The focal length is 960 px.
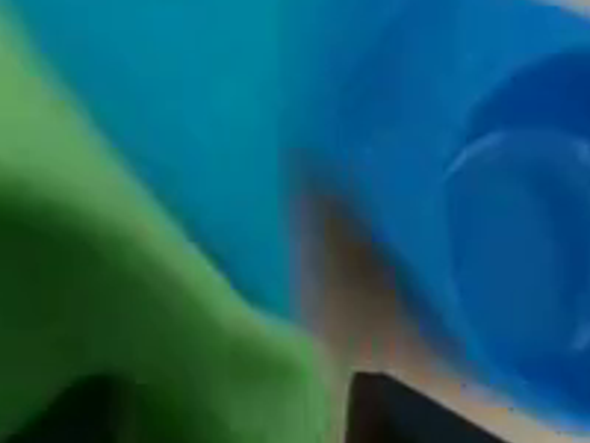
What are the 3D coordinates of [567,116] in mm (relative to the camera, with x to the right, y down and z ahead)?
(44, -17, 169)

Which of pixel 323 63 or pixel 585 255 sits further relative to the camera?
pixel 585 255

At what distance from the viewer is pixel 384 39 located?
5.51 inches

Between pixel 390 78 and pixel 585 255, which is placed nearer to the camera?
pixel 390 78

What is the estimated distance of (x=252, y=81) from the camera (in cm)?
13.3

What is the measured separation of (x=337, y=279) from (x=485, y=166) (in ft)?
0.103

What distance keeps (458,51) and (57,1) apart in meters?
0.057

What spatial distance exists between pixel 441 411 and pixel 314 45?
0.202 ft

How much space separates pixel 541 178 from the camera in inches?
6.83

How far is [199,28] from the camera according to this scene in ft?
0.431

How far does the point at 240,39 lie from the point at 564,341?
3.07 inches

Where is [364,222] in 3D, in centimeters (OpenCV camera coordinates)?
(0.9, 0.0, 13.8)

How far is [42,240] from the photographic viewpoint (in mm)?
116

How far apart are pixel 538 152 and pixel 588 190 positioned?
0.011m

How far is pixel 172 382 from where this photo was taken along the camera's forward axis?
101 mm

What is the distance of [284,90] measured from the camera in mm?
134

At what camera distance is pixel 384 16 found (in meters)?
0.141

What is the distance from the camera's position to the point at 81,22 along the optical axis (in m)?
0.129

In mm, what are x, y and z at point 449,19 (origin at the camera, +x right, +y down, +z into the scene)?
(21, -29, 143)

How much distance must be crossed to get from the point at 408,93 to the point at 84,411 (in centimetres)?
7.0
